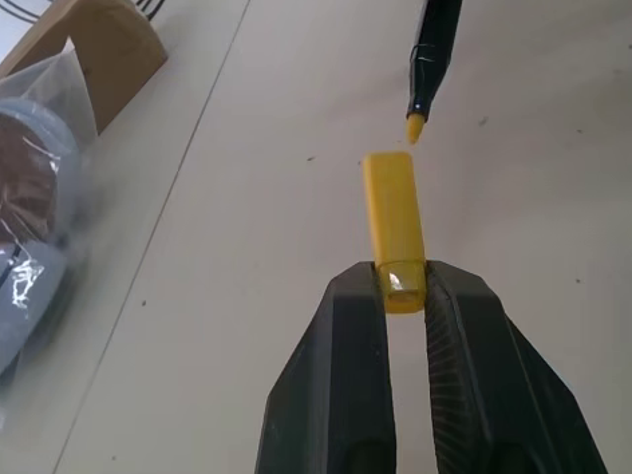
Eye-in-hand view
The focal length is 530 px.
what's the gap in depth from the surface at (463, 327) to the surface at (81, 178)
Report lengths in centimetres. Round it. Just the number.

31

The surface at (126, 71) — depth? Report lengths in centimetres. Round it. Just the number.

49

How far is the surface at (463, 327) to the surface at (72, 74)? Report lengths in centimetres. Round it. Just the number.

36

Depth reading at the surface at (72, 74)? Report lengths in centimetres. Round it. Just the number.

36

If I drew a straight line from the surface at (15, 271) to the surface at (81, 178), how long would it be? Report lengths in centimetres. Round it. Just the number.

9

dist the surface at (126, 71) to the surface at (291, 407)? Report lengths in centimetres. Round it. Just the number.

49

